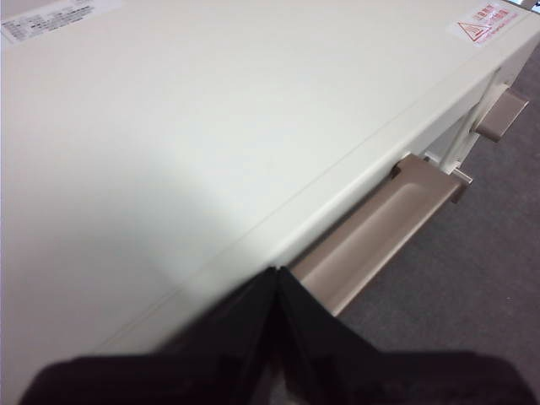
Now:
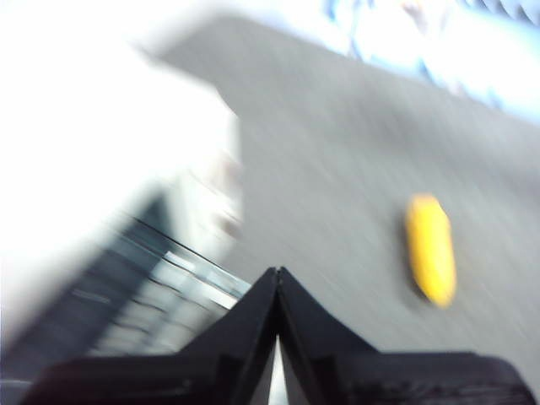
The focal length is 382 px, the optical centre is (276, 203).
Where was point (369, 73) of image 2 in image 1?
out of view
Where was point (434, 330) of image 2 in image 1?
out of view
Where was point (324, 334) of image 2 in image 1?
on the gripper
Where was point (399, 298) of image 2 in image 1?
out of view
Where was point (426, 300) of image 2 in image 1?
out of view
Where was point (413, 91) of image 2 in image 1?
out of view
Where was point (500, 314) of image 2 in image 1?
out of view
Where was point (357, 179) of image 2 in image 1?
out of view
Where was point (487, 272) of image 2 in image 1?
out of view
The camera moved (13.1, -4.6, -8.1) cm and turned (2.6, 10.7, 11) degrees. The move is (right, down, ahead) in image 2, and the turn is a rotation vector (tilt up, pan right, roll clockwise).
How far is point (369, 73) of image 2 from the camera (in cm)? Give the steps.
Same point in image 1: out of view, so can't triangulate
Depth by eye ~ 77.6 cm
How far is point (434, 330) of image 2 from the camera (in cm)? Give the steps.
Same point in image 1: out of view, so can't triangulate
Depth by eye ~ 44.3 cm
